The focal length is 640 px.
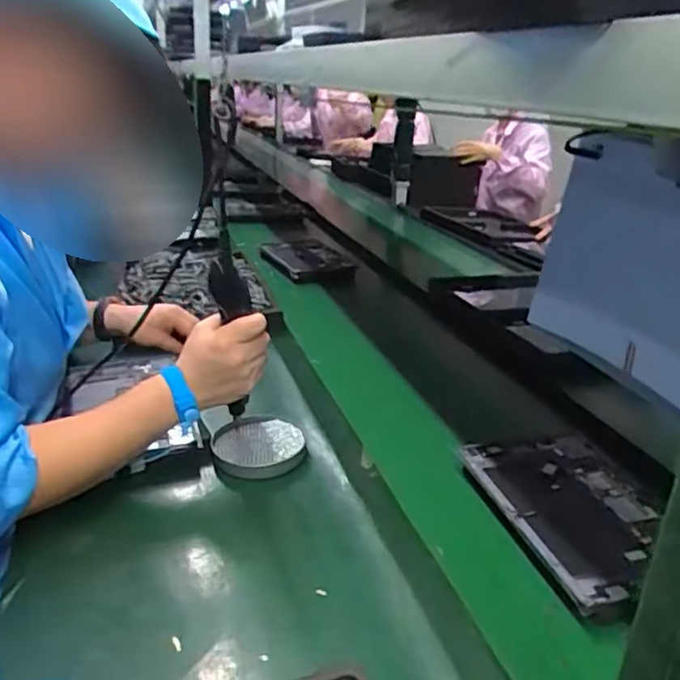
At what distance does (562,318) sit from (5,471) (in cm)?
77.3

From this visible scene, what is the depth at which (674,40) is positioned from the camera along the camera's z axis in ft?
0.976

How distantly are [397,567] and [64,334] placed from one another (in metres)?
0.519

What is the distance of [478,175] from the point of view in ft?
8.154

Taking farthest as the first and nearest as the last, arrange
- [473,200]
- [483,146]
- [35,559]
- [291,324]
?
[473,200]
[483,146]
[291,324]
[35,559]

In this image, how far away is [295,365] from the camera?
990mm

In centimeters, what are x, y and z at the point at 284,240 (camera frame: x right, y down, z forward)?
(-14.0, -25.2, 161.3)

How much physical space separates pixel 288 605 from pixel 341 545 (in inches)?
3.18

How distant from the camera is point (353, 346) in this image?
3.420 ft

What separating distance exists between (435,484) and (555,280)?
40.7cm

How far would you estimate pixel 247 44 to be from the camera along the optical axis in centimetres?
125.6

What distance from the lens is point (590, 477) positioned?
2.384 ft

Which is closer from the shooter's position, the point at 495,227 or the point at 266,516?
the point at 266,516

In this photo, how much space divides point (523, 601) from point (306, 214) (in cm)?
156.8

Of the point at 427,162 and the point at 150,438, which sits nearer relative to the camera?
the point at 150,438

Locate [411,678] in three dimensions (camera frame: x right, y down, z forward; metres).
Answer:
(0.055, 0.259, 0.488)

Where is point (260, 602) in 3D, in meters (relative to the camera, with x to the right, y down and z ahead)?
(-0.072, 0.236, 0.575)

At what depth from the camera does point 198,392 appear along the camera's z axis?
71.3 centimetres

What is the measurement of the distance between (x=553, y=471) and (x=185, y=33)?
69.22 inches

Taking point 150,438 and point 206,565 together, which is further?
point 150,438

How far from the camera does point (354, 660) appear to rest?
50.2cm

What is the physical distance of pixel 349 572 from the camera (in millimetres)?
588

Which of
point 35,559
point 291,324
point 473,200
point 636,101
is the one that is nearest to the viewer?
point 636,101
